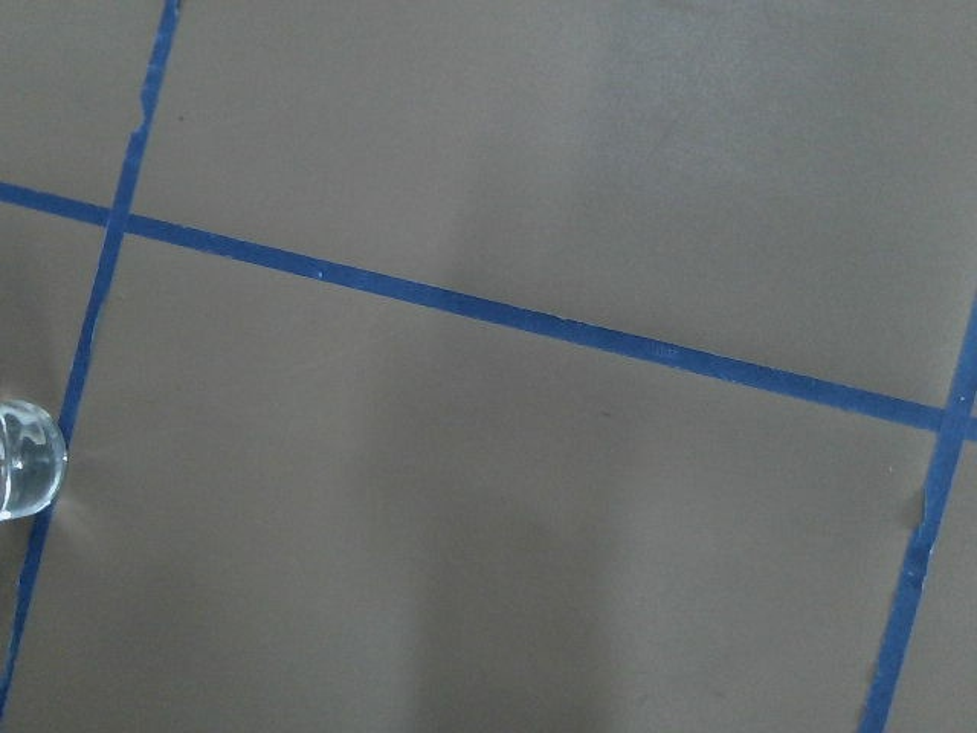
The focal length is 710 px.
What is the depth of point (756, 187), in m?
0.307
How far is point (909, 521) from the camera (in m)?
0.295
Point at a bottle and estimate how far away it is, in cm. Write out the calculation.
Position in the image: (32, 442)
Edges: (33, 405), (33, 513)
Apparent span = 513 - 405 = 108 px
Actual span ~ 5.4 cm
Distance = focal length * actual span / apparent span = 710 * 5.4 / 108 = 35.5 cm
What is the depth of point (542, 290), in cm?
32.2
